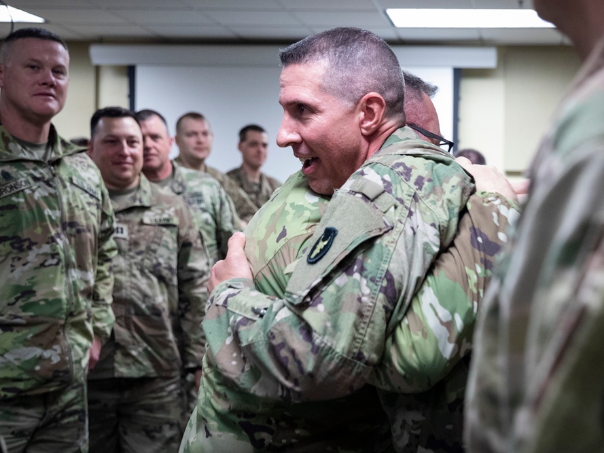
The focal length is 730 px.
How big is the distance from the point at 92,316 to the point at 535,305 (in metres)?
2.52

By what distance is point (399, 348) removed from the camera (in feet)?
4.12

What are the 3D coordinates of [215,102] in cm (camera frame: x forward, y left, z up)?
(861, 102, 146)

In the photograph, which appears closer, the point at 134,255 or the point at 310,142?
the point at 310,142

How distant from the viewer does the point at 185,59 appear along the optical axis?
27.7ft

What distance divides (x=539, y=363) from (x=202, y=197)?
3646 mm

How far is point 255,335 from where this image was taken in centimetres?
128

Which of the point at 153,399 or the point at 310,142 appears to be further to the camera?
the point at 153,399

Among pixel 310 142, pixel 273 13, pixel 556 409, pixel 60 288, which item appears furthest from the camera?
pixel 273 13

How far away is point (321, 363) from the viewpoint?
1214mm

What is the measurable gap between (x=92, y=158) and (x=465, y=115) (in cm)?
562

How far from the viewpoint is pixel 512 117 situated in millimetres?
8332

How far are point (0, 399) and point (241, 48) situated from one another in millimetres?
6419

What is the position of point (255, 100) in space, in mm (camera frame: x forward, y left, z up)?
(8597, 550, 1476)

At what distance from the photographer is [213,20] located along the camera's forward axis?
289 inches

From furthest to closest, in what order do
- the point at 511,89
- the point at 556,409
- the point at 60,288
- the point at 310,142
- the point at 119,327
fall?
the point at 511,89, the point at 119,327, the point at 60,288, the point at 310,142, the point at 556,409

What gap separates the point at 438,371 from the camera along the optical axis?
4.15ft

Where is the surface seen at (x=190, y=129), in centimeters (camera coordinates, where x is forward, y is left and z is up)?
(579, 88, 77)

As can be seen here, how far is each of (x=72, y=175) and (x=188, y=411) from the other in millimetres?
1833

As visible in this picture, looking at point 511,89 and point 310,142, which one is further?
point 511,89

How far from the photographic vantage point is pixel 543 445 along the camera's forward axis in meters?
0.55

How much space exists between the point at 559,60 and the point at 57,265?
713cm

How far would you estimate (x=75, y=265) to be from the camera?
2688mm
